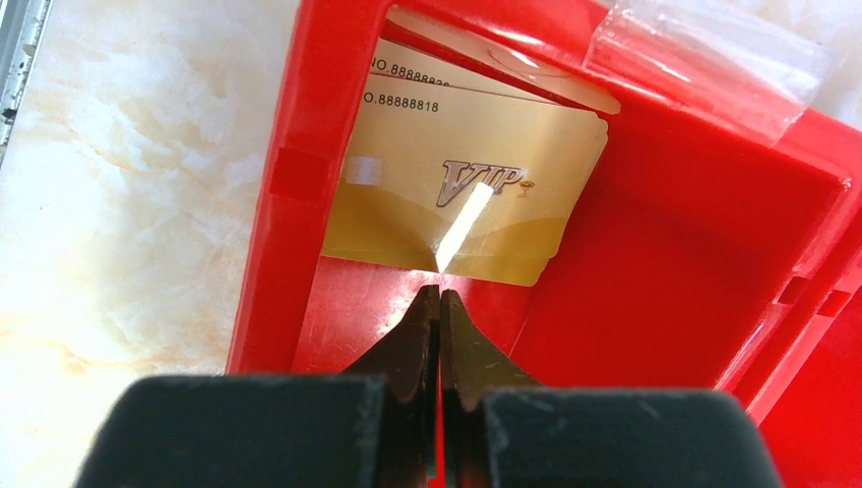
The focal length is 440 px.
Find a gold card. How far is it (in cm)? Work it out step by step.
Position in the image: (471, 162)
Edge pixels: (452, 271), (481, 93)
Apparent size = sqrt((481 - 452)^2 + (271 - 93)^2) = 180 px
Actual size: about 6.0 cm
Depth = focal length * actual size / apparent size = 440 * 6.0 / 180 = 14.7 cm
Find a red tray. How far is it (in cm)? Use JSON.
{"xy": [695, 287], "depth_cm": 11.7}
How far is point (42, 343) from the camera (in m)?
0.14
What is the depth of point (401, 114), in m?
0.12
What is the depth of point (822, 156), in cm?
8.6
